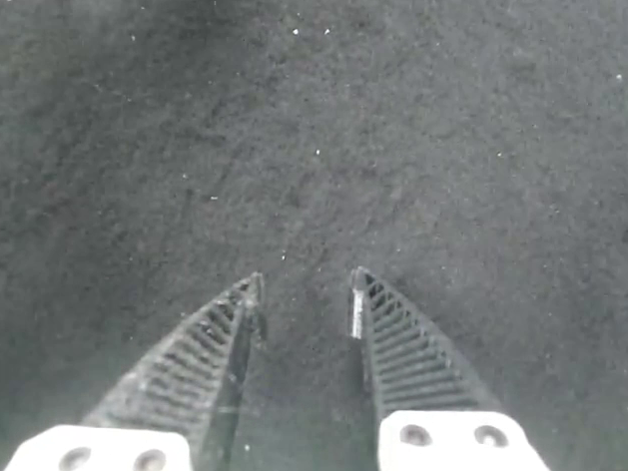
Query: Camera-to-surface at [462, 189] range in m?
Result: About 0.157 meters.
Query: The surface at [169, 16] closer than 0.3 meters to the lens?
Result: Yes.
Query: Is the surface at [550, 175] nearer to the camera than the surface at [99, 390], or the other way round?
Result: The nearer one is the surface at [99, 390].
